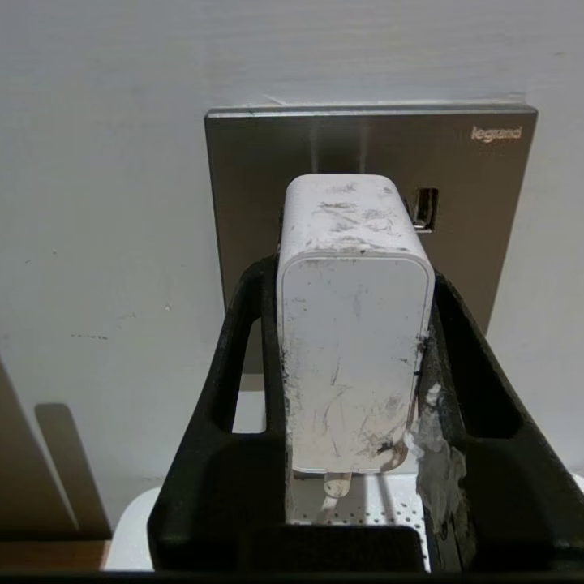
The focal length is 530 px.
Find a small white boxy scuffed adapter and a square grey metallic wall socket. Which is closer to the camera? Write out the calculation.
Small white boxy scuffed adapter: pixel (353, 272), depth ≈ 10.8 cm
Square grey metallic wall socket: pixel (447, 148), depth ≈ 14.3 cm
Comparison: 10.8 < 14.3
Answer: small white boxy scuffed adapter
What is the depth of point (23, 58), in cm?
13.6
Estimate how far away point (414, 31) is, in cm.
13.4
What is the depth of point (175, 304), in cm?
18.4
